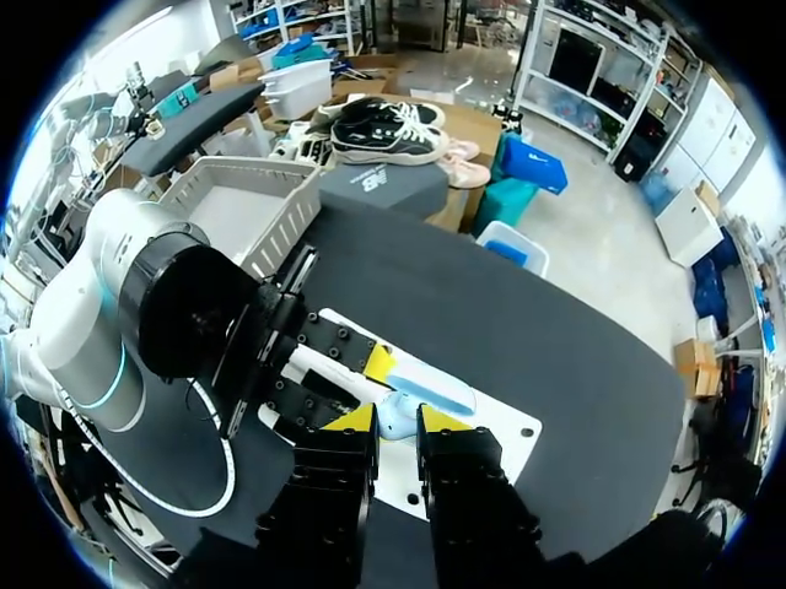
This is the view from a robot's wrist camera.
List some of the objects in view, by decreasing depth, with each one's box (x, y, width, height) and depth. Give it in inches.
1. white plastic bin: [477, 221, 72, 58]; 40.1 in
2. pink shoe: [448, 137, 32, 24]; 28.7 in
3. pink shoe: [436, 153, 54, 36]; 26.8 in
4. gray shoe box: [319, 163, 129, 57]; 22.4 in
5. black sneaker: [332, 119, 117, 47]; 20.8 in
6. gray plastic crate: [160, 156, 161, 123]; 15.1 in

